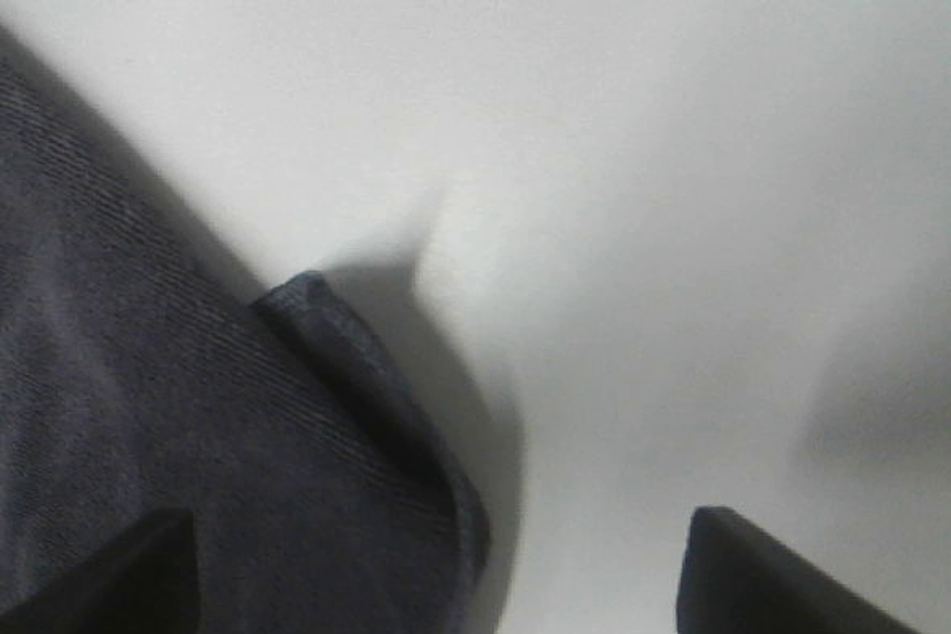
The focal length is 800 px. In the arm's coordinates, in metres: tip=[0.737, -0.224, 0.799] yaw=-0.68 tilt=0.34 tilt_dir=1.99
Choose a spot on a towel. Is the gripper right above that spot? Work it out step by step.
Towel: at (118, 419)
Going straight down, the gripper lands at: (509, 455)
Error right in the picture ≈ -0.095 m
Error up in the picture ≈ 0.000 m
Picture right, in the arm's axes = (cos(yaw), sin(yaw)) = (cos(-0.68), sin(-0.68)) = (0.778, -0.629)
Picture up, in the arm's axes = (-sin(yaw), cos(yaw)) = (0.629, 0.778)
Move = error right × picture right + error up × picture up = -0.095 × (0.778, -0.629) + 0.000 × (0.629, 0.778) = (-0.074, 0.060) m
Target = tip + move = (0.737, -0.224) + (-0.074, 0.060) = (0.663, -0.164) m
Length of the move = √((-0.074)² + 0.060²) = 0.095 m
Lined up (within 0.02 m)? 0.095 ≥ 0.02, so no
